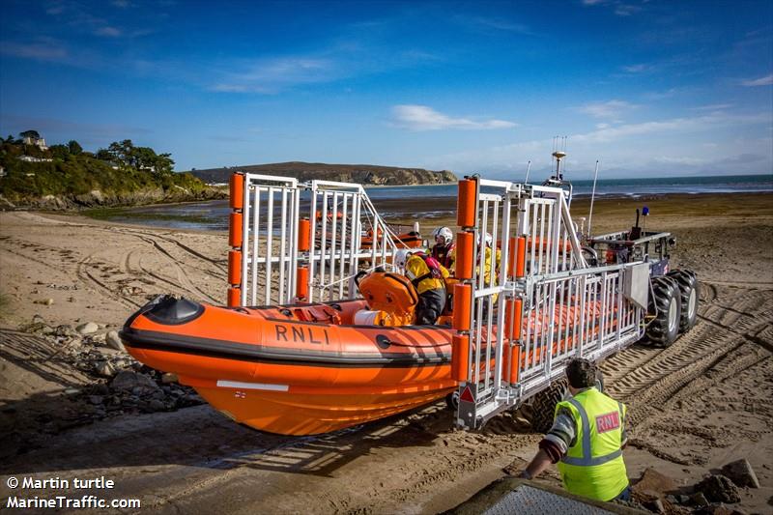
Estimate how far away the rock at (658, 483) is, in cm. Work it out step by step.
Opposite edges: (632, 485), (678, 485)
Actual size ~ 32.1 cm
Size in the image = 678 - 632 = 46 px
Focal length ~ 550 px
Depth = focal length * actual size / size in the image = 550 * 32.1 / 46 = 383.8 cm
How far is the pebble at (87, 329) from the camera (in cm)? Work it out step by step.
Opposite edges: (76, 331), (99, 325)
Actual size ~ 29.2 cm
Size in the image = sqrt((99 - 76)**2 + (331 - 325)**2) = 24 px
Depth = focal length * actual size / size in the image = 550 * 29.2 / 24 = 669.2 cm
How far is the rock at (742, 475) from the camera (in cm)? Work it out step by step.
Opposite edges: (721, 472), (755, 473)
Actual size ~ 23.6 cm
Size in the image = sqrt((755 - 721)**2 + (473 - 472)**2) = 34 px
Depth = focal length * actual size / size in the image = 550 * 23.6 / 34 = 381.8 cm
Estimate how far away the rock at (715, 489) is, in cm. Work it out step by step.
Opposite edges: (695, 487), (739, 492)
Actual size ~ 29.9 cm
Size in the image = sqrt((739 - 695)**2 + (492 - 487)**2) = 44 px
Depth = focal length * actual size / size in the image = 550 * 29.9 / 44 = 373.8 cm
